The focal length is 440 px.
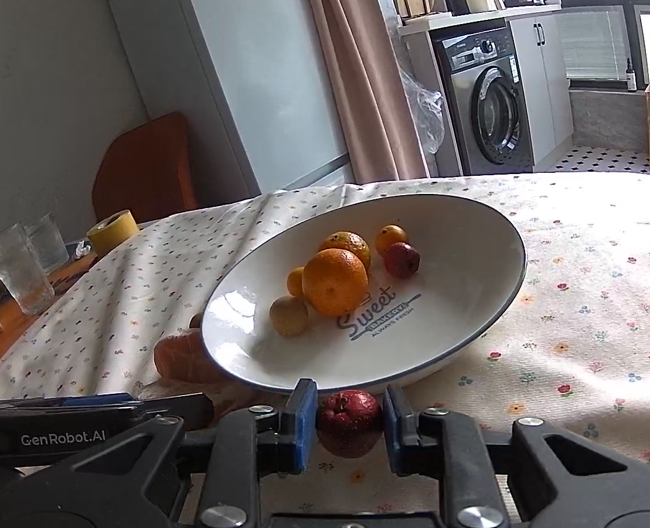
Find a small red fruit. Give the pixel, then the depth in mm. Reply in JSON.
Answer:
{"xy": [349, 419], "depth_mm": 116}

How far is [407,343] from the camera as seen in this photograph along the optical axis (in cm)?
24.4

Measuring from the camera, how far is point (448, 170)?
1.59 metres

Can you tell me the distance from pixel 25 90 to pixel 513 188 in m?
1.40

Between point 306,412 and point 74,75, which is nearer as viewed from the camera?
point 306,412

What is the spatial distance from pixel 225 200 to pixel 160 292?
83.0 centimetres

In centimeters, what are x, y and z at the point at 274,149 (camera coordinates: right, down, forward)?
(-13.4, -30.0, 111.9)

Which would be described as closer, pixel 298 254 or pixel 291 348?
pixel 291 348

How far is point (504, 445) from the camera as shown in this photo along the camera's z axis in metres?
0.08

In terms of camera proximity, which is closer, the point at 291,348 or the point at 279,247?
the point at 291,348

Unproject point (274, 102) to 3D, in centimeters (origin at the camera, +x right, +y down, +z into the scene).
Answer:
(-13.5, -42.5, 109.0)

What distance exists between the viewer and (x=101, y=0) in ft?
3.77

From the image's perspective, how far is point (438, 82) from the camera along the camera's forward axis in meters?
1.47

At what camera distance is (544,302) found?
23.9cm

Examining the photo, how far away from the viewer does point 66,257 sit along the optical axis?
2.365 ft

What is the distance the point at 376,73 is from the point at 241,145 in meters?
0.47

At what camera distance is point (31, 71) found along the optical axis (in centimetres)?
105.9

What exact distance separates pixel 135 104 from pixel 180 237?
3.382 feet
